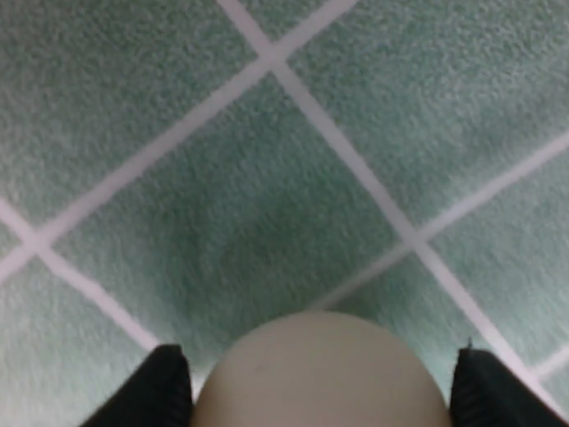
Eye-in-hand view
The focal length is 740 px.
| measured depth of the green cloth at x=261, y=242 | 11.9 centimetres |
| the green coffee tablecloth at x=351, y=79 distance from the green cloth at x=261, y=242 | 3.0 centimetres |
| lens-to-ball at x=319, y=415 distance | 9.7 centimetres |
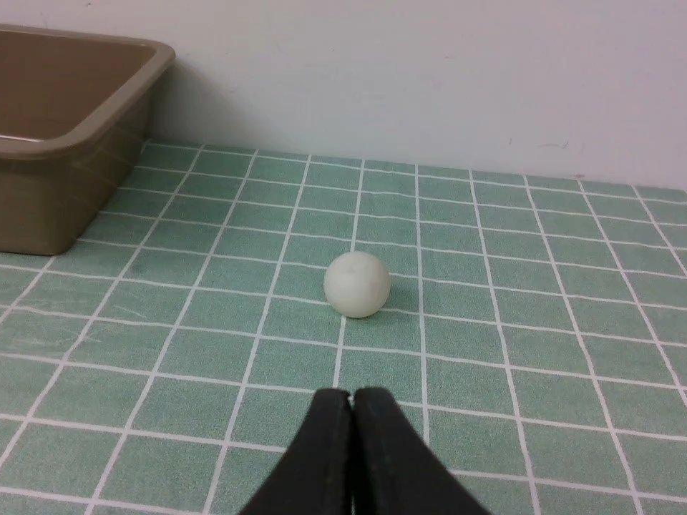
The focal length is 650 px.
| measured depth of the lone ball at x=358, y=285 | 38.0 centimetres |
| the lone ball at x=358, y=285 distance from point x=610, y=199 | 30.4 centimetres |
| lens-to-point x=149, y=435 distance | 30.9 centimetres |
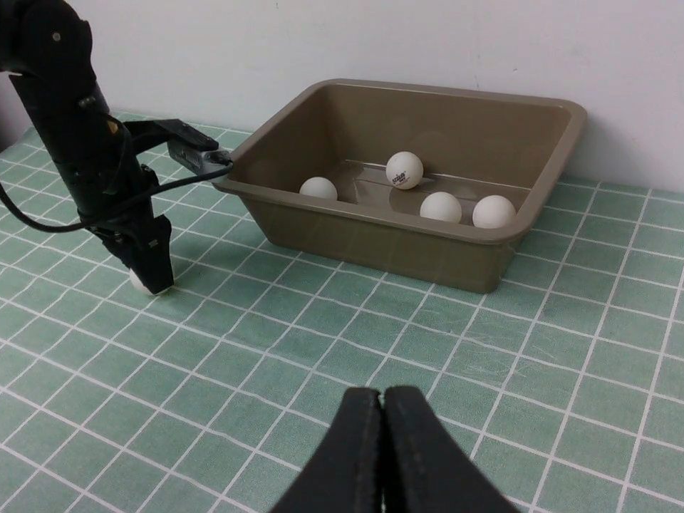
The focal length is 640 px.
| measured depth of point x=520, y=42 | 63.4 centimetres |
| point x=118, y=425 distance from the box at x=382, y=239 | 26.5 centimetres |
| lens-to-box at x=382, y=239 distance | 56.9 centimetres |
